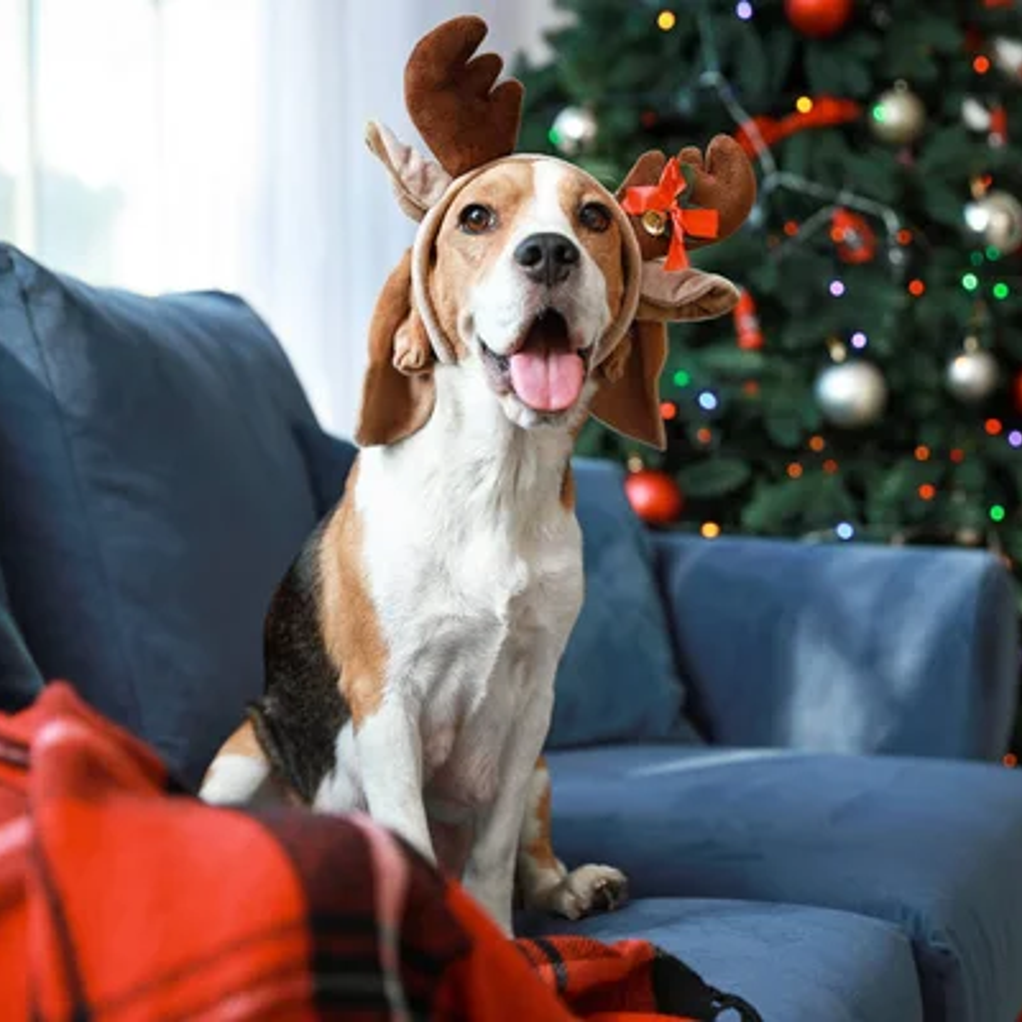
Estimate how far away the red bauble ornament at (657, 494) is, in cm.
294.3
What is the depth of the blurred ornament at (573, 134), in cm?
294.5
